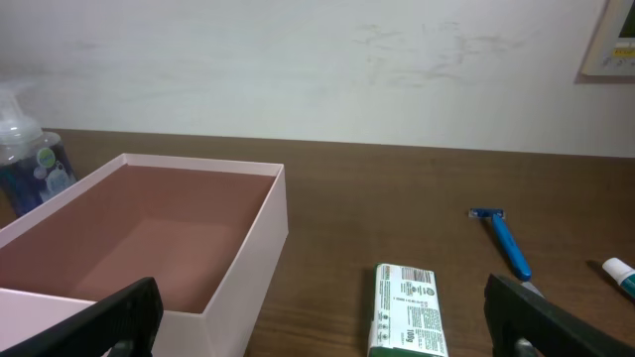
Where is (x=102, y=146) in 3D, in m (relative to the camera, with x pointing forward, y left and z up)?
(0.623, 0.413, 0.061)

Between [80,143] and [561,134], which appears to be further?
[80,143]

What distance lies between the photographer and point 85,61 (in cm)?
62.5

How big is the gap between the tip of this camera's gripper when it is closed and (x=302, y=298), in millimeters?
226

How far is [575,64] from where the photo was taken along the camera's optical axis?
1.699 feet

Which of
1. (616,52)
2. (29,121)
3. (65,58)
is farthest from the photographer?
(65,58)

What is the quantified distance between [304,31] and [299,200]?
0.301 m

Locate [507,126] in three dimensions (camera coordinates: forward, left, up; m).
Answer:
(0.581, -0.351, 0.093)

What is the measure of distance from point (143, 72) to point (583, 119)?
2.662ft

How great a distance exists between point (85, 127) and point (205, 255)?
1.799 feet

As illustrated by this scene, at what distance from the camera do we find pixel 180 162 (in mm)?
364

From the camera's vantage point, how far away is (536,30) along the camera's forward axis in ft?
1.651

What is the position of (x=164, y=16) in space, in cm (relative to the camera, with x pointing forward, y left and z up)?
(56.5, 26.6, 28.5)

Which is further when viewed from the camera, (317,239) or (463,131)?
(463,131)

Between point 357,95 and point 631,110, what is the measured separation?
1.504ft

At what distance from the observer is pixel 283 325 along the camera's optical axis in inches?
11.03

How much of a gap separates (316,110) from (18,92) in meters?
0.637

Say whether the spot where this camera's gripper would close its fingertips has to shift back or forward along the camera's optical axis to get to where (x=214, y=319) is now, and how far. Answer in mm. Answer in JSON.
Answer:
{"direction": "forward", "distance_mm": 99}

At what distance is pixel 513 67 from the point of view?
1.754 feet

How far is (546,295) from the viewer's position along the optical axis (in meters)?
0.307

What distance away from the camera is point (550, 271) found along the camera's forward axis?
0.334m

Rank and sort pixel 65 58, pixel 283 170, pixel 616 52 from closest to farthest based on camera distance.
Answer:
pixel 283 170 → pixel 616 52 → pixel 65 58

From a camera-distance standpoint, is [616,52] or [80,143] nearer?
[616,52]

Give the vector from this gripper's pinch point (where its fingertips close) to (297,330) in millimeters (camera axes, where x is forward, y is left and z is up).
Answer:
(181, 15, -97)

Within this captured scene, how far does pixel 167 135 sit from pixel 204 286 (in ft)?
1.467

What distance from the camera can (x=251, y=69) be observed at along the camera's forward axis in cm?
59.3

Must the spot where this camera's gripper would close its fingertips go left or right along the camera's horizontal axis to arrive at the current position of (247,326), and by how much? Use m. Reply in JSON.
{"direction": "left", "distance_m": 0.054}
